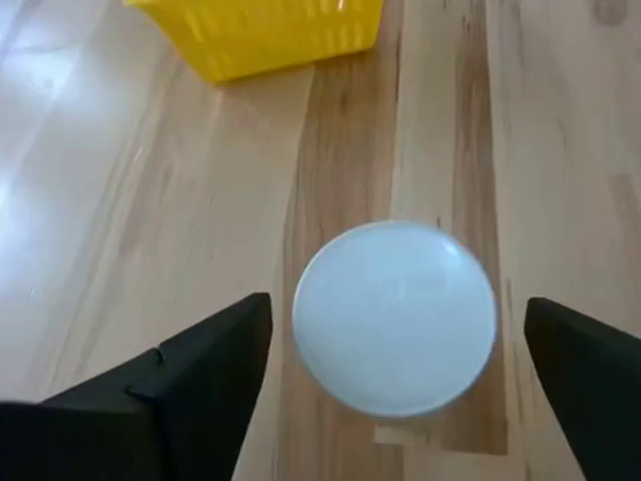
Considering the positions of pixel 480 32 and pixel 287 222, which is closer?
pixel 287 222

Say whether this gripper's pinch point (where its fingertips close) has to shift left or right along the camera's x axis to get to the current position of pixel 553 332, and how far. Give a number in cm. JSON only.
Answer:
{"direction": "right", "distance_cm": 2.8}

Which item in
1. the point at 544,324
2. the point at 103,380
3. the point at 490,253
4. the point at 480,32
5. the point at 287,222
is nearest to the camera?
the point at 103,380

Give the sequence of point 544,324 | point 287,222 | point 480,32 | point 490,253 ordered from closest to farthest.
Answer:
1. point 544,324
2. point 490,253
3. point 287,222
4. point 480,32

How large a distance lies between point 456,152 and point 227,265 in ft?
0.359

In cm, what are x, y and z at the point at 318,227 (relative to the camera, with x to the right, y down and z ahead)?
(0.0, -0.5, 18.2)

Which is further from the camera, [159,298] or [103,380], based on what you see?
[159,298]

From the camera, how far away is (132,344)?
0.172 m

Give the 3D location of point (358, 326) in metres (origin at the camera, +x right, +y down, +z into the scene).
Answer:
(0.009, 0.019, 0.095)

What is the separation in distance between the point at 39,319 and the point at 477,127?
20.1 centimetres

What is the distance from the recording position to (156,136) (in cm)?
21.8

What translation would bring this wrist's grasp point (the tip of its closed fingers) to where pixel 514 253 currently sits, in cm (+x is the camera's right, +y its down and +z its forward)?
(5.4, -1.5, 5.5)

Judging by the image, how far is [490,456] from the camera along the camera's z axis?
13.4 cm

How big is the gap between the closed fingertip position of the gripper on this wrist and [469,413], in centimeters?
5.8

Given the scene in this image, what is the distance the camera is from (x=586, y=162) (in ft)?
0.576

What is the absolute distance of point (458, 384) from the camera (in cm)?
8.9

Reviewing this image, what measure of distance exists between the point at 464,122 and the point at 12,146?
0.220 meters

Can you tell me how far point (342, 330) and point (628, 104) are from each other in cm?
18.3

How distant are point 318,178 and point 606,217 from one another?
0.398ft

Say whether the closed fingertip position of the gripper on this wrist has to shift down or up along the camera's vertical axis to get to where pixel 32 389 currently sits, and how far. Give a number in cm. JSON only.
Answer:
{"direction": "down", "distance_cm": 3.5}

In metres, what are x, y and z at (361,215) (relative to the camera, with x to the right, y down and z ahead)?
(0.017, -0.010, 0.181)

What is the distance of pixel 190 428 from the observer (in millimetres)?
68

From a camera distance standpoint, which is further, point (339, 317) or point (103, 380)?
point (339, 317)

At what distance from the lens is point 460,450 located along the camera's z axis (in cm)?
13.6

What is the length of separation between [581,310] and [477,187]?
0.064 meters

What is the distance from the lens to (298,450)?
0.475 feet

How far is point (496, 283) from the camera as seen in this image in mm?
158
